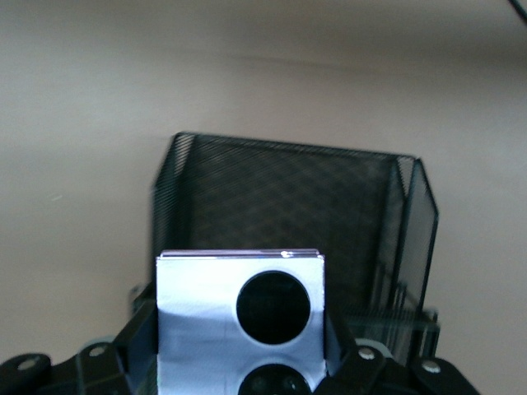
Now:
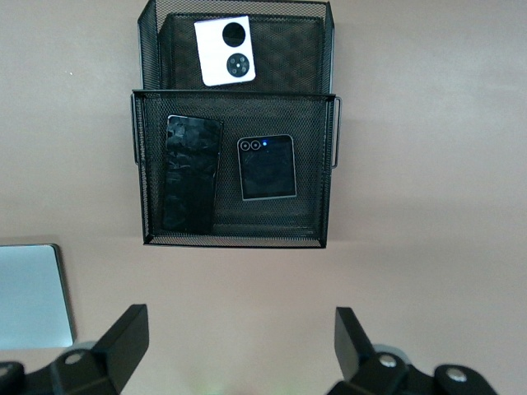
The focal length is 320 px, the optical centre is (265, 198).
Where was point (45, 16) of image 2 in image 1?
[30, 125]
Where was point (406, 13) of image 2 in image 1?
[503, 157]
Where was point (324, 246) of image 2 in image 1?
out of view
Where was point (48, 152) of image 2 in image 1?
[16, 292]
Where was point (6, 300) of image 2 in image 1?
out of view
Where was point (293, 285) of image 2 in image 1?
out of view
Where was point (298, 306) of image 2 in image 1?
out of view
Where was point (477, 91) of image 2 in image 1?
out of view
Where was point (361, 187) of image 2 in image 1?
hidden
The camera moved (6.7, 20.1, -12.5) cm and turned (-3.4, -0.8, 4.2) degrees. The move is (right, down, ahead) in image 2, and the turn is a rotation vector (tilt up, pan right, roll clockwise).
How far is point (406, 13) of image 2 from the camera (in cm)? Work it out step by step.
In image 1: (503, 157)
Lens distortion: small
Corrected for the turn = (503, 157) rotated by (3.4, 0.8, -4.2) degrees = (508, 119)
Shift in y = 119 - 13 = 106 px
Pixels from centre = 119 - 198 = -79 px
Depth = (focal length * move down - pixels from centre * move ahead) / shift = (320 * 20.1 - (-79) * (-12.5)) / 106 = (6432 - 987.5) / 106 = 5444.5 / 106 = 51.4 cm
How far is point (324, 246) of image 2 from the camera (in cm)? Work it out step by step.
In image 1: out of view, so can't triangulate
Estimated depth ≈ 42.8 cm
